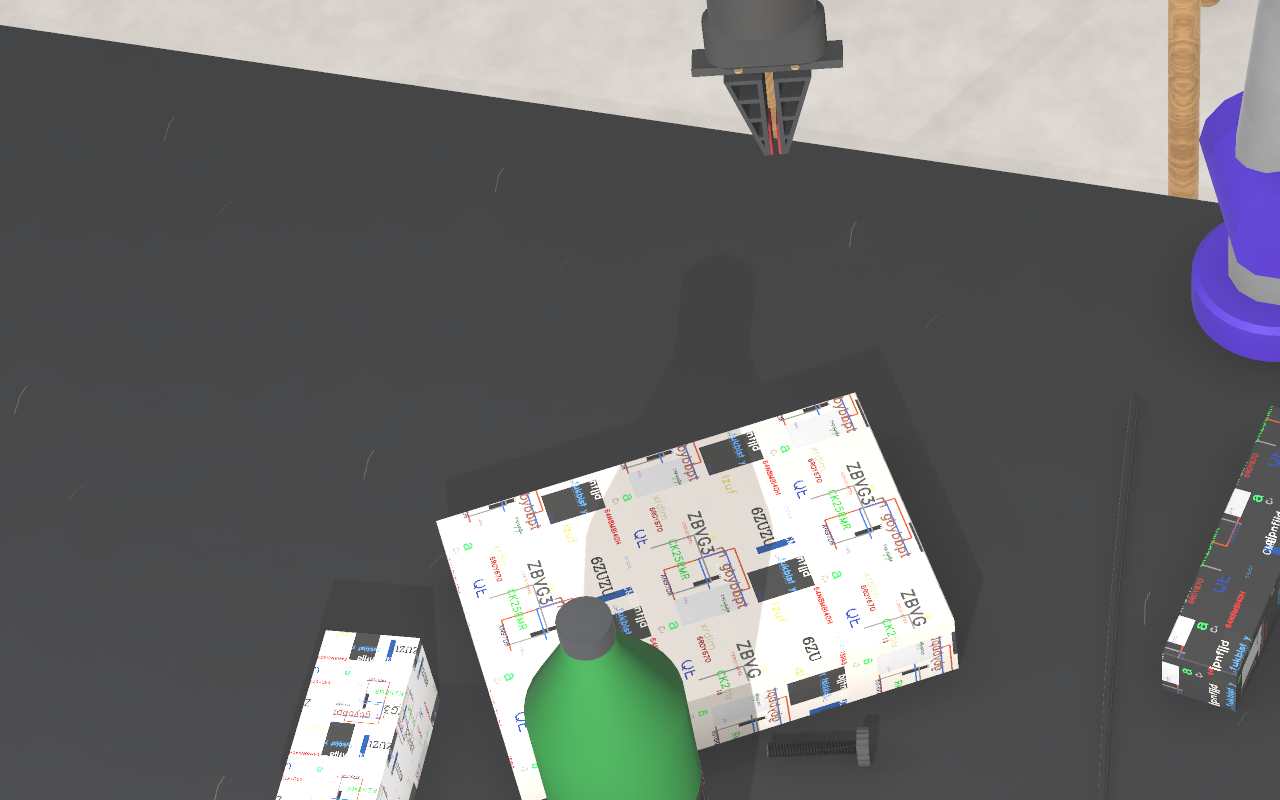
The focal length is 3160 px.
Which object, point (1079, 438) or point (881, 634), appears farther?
point (1079, 438)

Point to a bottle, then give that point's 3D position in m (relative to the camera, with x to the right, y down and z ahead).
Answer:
(610,715), at (-0.016, 0.166, 1.664)

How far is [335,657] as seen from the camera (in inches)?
76.57

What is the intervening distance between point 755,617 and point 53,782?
18.10 inches

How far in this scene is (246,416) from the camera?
2.171m

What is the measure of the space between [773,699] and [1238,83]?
1.409m

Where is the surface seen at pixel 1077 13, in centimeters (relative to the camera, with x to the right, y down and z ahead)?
(44.9, -39.6, 323.7)

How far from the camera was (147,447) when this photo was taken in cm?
216.5

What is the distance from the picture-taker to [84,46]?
7.962ft

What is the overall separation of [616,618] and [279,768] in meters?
0.235

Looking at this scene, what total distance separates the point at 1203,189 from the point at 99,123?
46.41 inches

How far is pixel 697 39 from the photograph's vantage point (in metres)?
3.285

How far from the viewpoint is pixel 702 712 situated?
6.310 feet

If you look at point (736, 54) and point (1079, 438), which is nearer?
point (736, 54)

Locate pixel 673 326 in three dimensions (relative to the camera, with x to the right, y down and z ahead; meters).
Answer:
(0.023, -0.051, 2.172)

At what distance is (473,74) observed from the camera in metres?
3.295

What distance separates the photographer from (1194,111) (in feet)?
9.206
